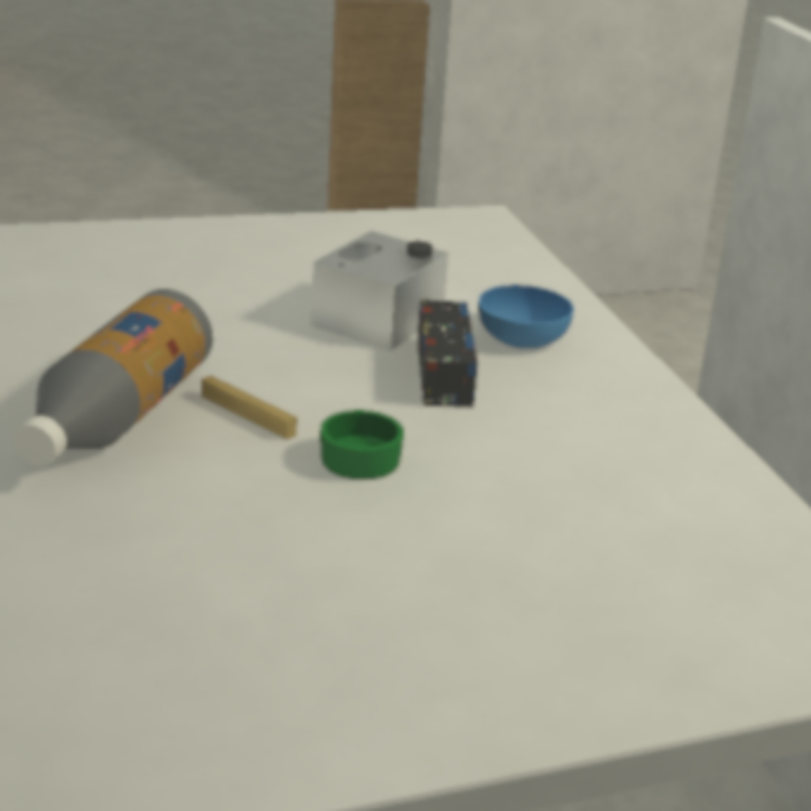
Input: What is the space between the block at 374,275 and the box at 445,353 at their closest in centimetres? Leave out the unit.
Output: 0.9
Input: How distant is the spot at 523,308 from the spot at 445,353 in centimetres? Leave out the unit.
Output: 17.8
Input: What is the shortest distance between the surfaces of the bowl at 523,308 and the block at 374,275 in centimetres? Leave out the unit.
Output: 3.6
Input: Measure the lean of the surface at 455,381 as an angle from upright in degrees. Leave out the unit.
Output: 0
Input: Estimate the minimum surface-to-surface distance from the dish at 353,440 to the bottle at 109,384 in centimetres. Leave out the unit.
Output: 11.9
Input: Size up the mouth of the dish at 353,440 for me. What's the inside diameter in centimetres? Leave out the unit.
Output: 5.2
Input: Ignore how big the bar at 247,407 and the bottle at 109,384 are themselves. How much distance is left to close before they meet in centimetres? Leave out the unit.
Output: 0.9
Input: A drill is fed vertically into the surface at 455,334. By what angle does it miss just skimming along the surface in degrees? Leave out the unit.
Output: 90
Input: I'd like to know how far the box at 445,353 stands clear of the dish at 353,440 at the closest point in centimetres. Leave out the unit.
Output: 6.9
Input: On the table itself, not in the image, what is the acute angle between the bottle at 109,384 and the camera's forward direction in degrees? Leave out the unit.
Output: 16
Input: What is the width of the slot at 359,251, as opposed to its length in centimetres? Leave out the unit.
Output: 2.6
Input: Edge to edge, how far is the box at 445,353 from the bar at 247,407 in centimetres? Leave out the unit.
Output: 11.0
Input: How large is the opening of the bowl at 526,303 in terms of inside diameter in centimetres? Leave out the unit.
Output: 7.9
